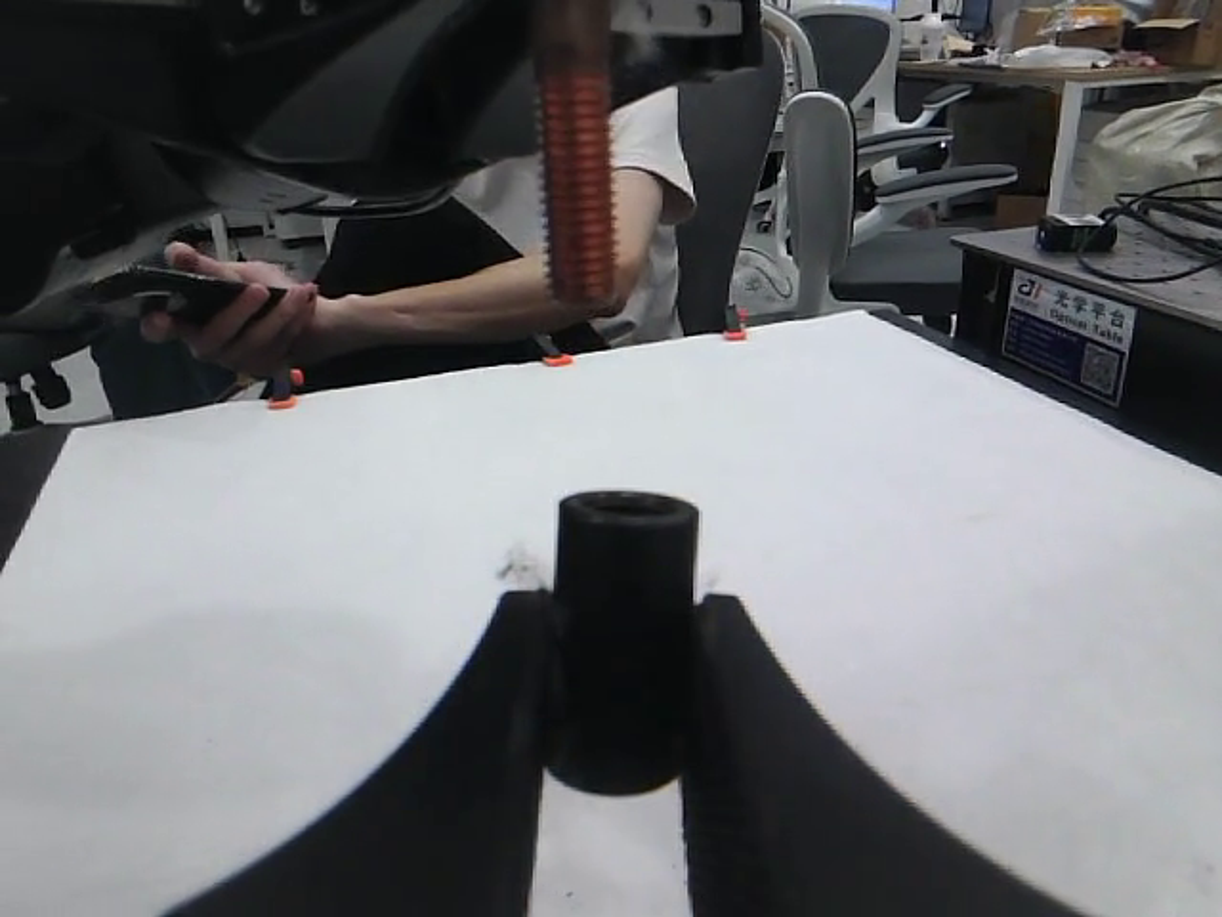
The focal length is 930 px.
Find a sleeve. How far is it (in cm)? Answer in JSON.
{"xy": [625, 574], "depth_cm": 10.5}
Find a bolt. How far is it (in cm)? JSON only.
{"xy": [577, 153], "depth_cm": 9.1}
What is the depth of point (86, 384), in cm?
205.2
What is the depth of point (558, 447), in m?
0.561
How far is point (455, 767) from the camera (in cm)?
7.8
